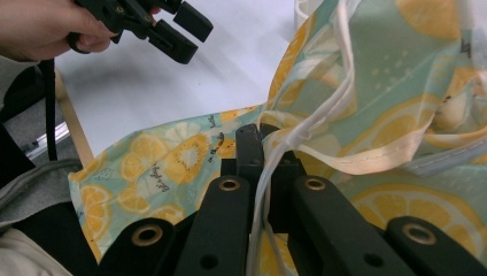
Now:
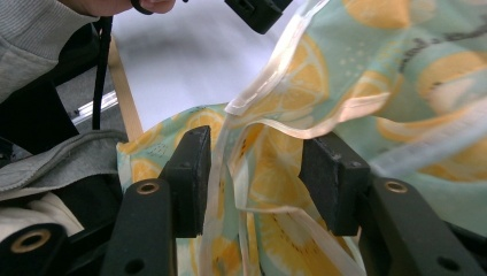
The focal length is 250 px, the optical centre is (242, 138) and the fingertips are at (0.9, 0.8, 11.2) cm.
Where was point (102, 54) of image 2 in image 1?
[49, 90]
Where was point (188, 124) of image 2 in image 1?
[131, 148]
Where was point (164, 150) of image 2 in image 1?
[111, 173]
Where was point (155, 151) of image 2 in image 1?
[102, 175]
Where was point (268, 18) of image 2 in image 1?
[187, 52]
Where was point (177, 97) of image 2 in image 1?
[123, 122]
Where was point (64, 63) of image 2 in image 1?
[11, 104]
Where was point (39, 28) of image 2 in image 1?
out of view
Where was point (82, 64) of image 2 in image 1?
[29, 102]
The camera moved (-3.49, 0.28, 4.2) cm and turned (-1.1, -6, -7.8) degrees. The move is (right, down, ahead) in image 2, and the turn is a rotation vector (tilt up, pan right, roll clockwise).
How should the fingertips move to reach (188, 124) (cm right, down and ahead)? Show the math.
Same point in image 1: (131, 148)
Lens distortion: small
With the camera's turn undone = (131, 148) rotated by (1.1, 6, 7.8) degrees = (161, 130)
Shift in x = 161 - 188 = -27 px
Pixels from centre = 161 - 242 = -81 px
Depth = (focal length * move right - pixels from centre * move ahead) / shift = (250 * (-3.49) - (-81) * 4.2) / (-27) = (-872.5 - (-340.2)) / (-27) = -532.3 / (-27) = 19.7 cm
Right of the camera = (x - centre x) * depth / focal length = (188 - 242) * 19.7 / 250 = -4.3 cm
Down from the camera = (y - centre y) * depth / focal length = (124 - 138) * 19.7 / 250 = -1.1 cm
Offset = (right, down, depth) - fingertips = (-4.3, -1.1, 19.7) - (0.9, 0.8, 11.2) = (-5.2, -1.9, 8.5) cm
Between the fingers? no
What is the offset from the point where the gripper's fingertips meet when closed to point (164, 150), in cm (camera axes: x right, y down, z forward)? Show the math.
Same point in image 1: (111, 173)
Lens distortion: small
With the camera's turn undone = (111, 173) rotated by (1.1, 6, 7.8) degrees = (140, 151)
Shift in x = 140 - 164 = -24 px
Pixels from centre = 140 - 242 = -102 px
Depth = (focal length * move right - pixels from centre * move ahead) / shift = (250 * (-3.49) - (-102) * 4.2) / (-24) = (-872.5 - (-428.4)) / (-24) = -444.1 / (-24) = 18.5 cm
Right of the camera = (x - centre x) * depth / focal length = (164 - 242) * 18.5 / 250 = -5.8 cm
Down from the camera = (y - centre y) * depth / focal length = (150 - 138) * 18.5 / 250 = 0.9 cm
Offset = (right, down, depth) - fingertips = (-5.8, 0.9, 18.5) - (0.9, 0.8, 11.2) = (-6.7, 0.1, 7.3) cm
Between the fingers? no
